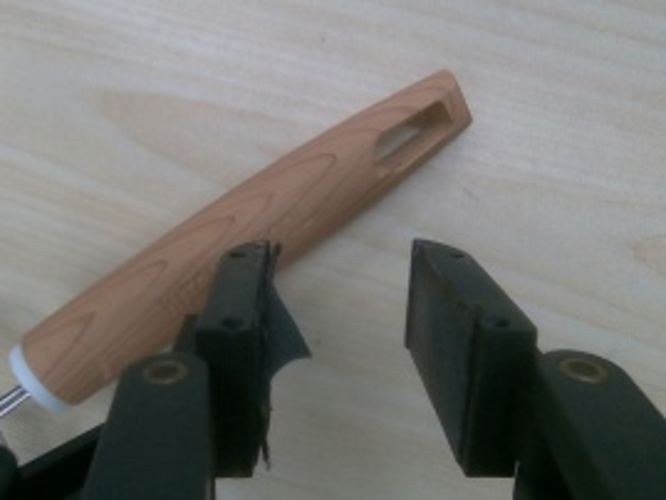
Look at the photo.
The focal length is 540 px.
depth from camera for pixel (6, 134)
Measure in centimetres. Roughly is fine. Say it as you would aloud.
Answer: fourteen centimetres
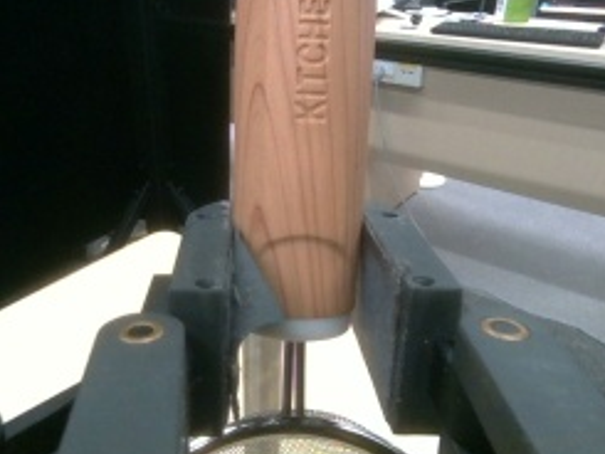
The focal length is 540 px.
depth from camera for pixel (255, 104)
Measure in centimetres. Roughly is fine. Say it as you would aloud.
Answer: nine centimetres
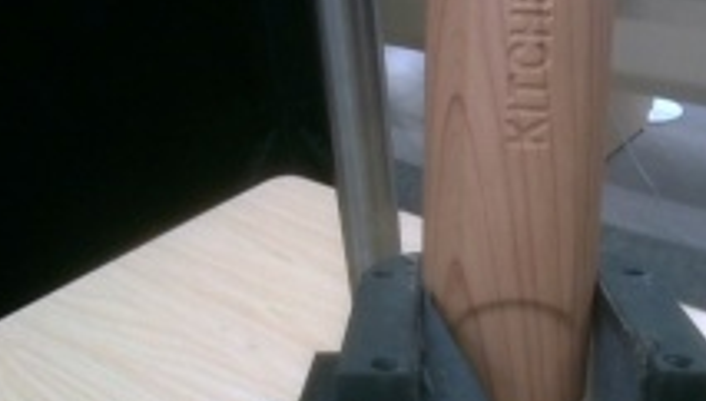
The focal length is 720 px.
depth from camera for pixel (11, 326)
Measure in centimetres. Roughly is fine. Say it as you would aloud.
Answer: fifty-six centimetres
